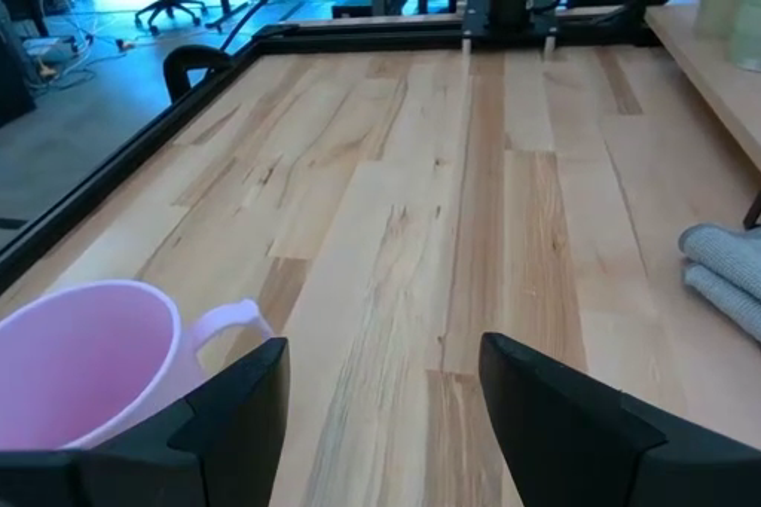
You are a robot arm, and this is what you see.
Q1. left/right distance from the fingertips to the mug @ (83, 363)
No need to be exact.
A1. 13 centimeters to the left

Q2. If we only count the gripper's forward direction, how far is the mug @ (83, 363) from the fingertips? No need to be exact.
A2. 9 centimeters

